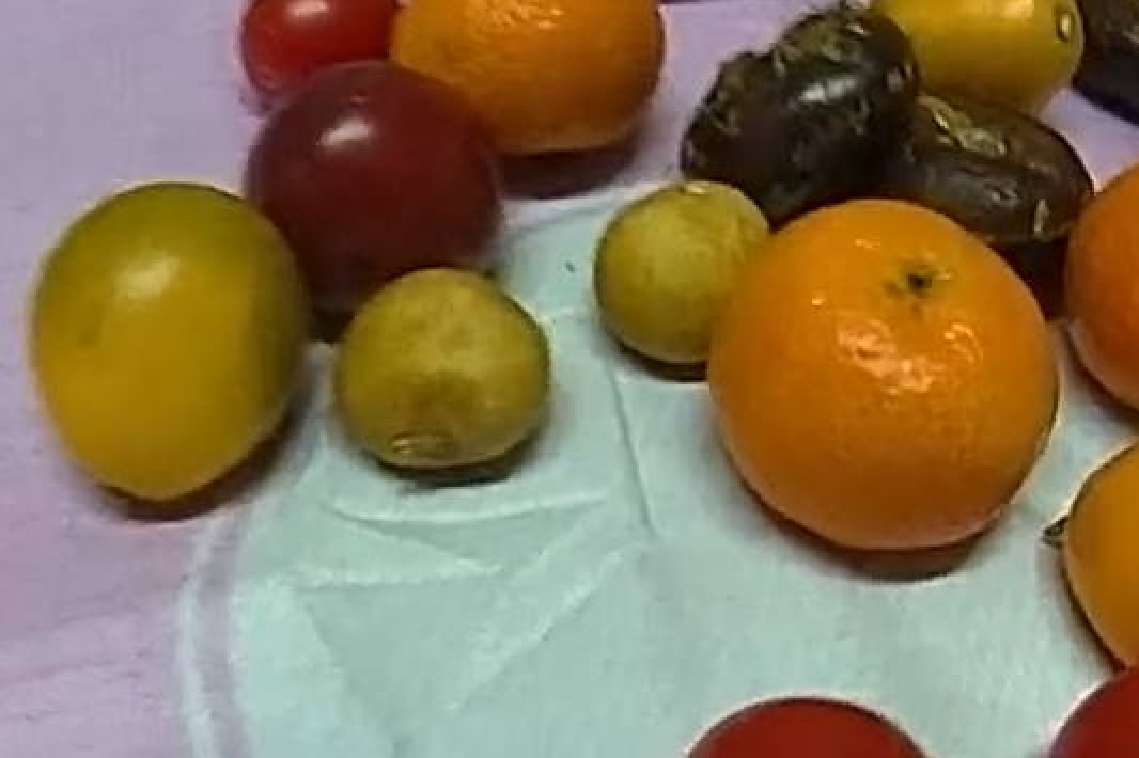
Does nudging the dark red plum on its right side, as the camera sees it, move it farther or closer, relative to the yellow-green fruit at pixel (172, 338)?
closer

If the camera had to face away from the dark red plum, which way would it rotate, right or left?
right

